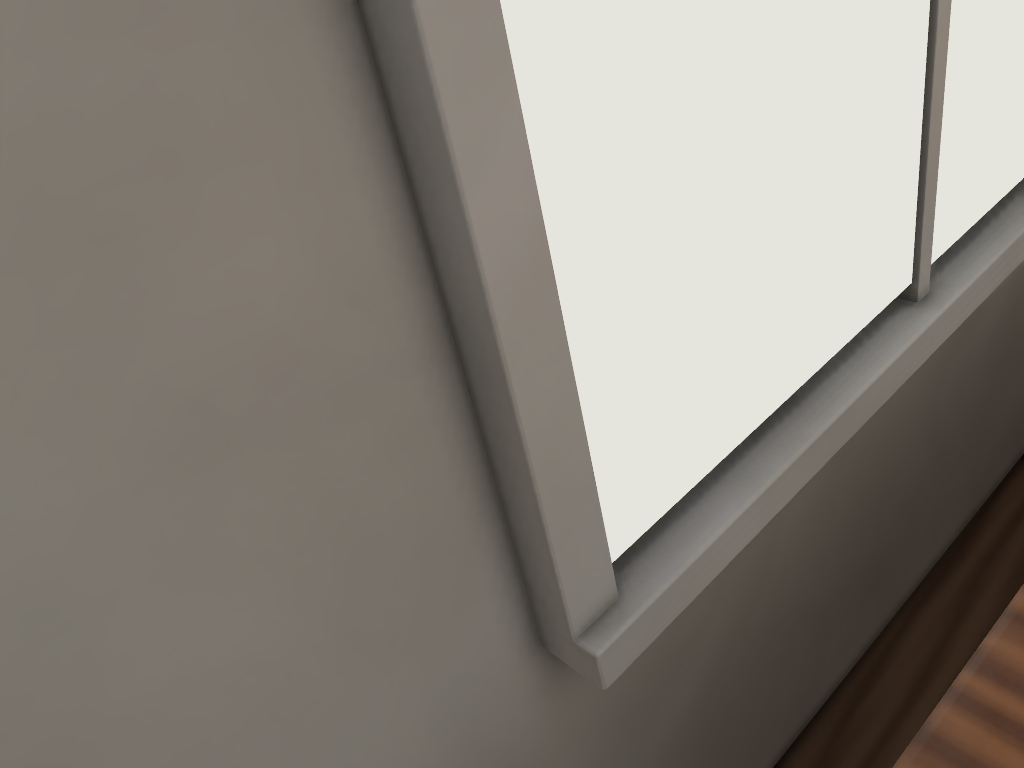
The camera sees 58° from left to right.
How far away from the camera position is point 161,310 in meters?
0.566

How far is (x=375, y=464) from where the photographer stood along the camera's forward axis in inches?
28.66

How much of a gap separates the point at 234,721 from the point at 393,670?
0.155 m

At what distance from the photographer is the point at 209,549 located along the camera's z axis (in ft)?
2.121

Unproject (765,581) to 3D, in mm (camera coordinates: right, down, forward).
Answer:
(363, 283, 1313)

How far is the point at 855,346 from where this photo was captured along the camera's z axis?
3.871ft

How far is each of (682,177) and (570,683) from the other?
576mm

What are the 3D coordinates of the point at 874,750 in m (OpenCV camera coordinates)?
(0.623, 0.630, 1.574)

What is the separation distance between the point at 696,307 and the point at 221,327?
46.9 centimetres

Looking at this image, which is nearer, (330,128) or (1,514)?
(1,514)

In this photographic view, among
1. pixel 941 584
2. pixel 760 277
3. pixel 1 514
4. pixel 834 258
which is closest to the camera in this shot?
pixel 1 514

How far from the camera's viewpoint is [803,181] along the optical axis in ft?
3.103

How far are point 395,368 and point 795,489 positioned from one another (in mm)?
568

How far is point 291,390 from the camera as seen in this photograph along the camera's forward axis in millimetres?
651

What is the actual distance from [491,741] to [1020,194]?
44.13 inches

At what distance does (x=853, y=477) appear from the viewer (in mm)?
1413

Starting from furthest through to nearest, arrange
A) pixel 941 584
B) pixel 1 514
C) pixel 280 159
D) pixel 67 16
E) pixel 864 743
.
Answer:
pixel 941 584
pixel 864 743
pixel 280 159
pixel 1 514
pixel 67 16

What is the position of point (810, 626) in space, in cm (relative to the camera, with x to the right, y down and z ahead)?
(48.6, 39.5, 149.2)

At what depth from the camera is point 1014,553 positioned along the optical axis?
1.838m

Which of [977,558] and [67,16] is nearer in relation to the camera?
[67,16]

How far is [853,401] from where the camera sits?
110.1cm

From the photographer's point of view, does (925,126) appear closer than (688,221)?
No

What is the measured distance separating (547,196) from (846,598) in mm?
1142
